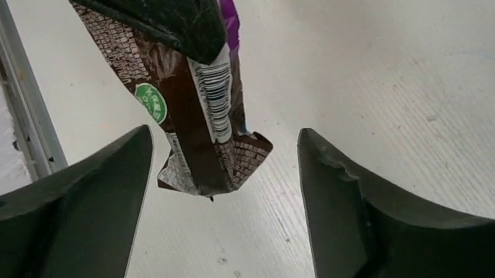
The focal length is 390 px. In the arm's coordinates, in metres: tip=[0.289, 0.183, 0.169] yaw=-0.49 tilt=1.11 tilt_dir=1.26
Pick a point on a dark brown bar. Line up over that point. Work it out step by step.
Dark brown bar: pixel (206, 113)
Going straight down, the gripper lands at: (224, 137)
Offset right in the image ≈ -0.001 m
Offset up in the image ≈ 0.008 m
Image right, in the arm's axes = (cos(yaw), sin(yaw)) = (cos(-0.49), sin(-0.49)) = (0.882, -0.471)
Image up, in the arm's axes = (-sin(yaw), cos(yaw)) = (0.471, 0.882)
Move = offset right × image right + offset up × image up = -0.001 × (0.882, -0.471) + 0.008 × (0.471, 0.882) = (0.003, 0.008) m
New position = tip + move = (0.289, 0.183) + (0.003, 0.008) = (0.292, 0.191) m
Distance to move = √(0.003² + 0.008²) = 0.009 m
Lined up already (within 0.02 m)? 0.009 < 0.02, so yes
